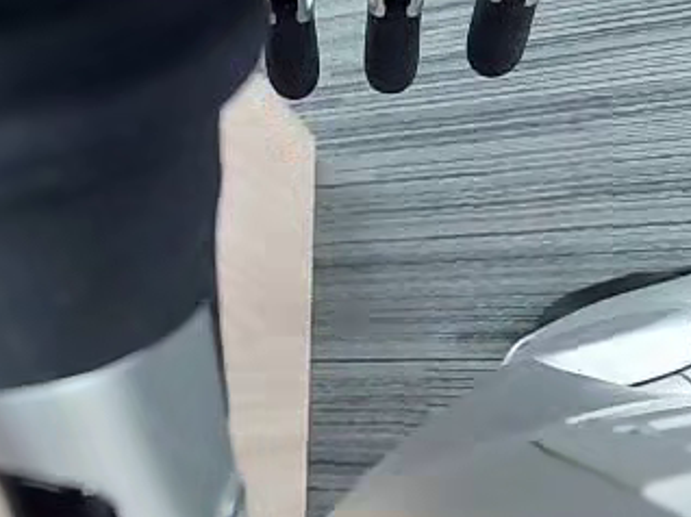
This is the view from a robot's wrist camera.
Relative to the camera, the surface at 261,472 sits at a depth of 55.4 centimeters.
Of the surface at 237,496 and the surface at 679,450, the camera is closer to the surface at 237,496.
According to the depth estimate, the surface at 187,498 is 6.7 centimeters from the camera.
